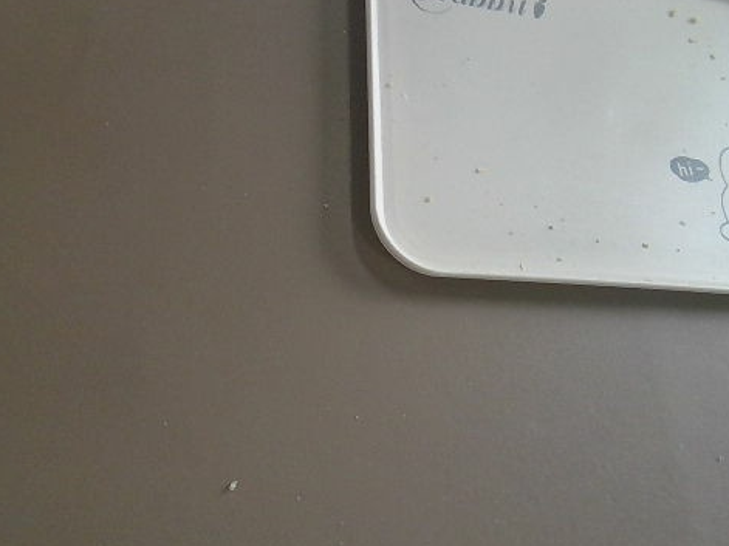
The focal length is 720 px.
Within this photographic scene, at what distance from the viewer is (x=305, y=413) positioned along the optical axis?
318mm

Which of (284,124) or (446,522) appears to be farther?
(284,124)

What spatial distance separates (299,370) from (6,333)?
0.393 ft

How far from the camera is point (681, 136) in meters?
0.429

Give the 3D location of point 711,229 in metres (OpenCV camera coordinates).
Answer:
(0.202, -0.025, 0.414)

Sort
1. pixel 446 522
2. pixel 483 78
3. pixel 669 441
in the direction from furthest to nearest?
pixel 483 78
pixel 669 441
pixel 446 522

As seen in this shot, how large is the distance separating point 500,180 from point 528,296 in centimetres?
6.4

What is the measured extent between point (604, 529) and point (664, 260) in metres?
0.150

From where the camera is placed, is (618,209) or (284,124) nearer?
(284,124)

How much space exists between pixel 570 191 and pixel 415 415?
155 millimetres

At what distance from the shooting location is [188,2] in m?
0.359

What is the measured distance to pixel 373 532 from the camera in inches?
12.24

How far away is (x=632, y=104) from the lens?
42.5cm

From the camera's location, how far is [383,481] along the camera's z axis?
1.045 feet

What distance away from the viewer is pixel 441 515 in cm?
32.2

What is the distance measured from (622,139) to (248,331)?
24.5 cm

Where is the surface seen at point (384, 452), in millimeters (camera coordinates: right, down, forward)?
(9, 80, 323)

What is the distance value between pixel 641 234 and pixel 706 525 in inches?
6.07

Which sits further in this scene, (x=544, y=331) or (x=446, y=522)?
(x=544, y=331)

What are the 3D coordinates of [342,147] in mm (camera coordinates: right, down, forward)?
(-11, -63, 361)

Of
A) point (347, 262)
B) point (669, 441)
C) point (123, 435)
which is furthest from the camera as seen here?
point (669, 441)

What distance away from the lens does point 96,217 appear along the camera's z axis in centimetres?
31.6

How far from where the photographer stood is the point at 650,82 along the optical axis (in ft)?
1.424
